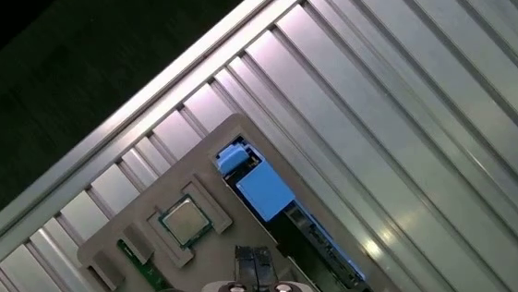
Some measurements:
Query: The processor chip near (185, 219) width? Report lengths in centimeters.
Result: The processor chip near (185, 219): about 3.3 cm.
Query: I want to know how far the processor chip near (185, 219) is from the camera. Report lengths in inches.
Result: The camera is 13.0 in from the processor chip near (185, 219).
